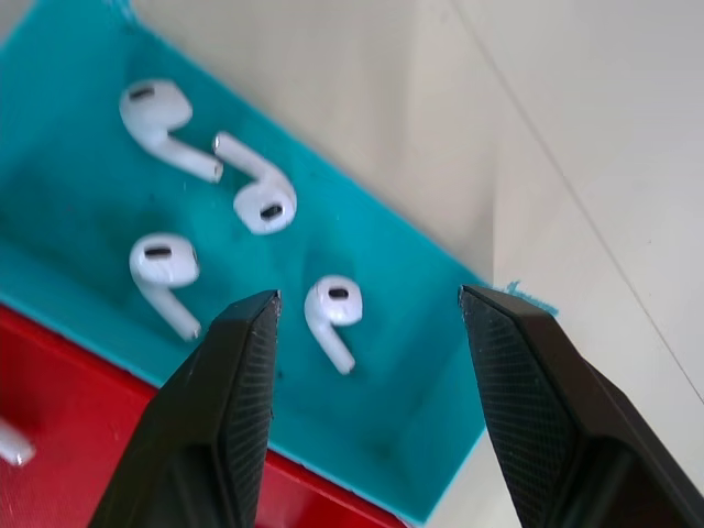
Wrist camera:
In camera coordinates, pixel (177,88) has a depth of 12.8 centimeters.
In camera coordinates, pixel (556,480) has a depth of 6.2 centimeters.
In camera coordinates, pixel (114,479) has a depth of 5.7 centimeters.
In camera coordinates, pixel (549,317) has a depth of 7.5 centimeters.
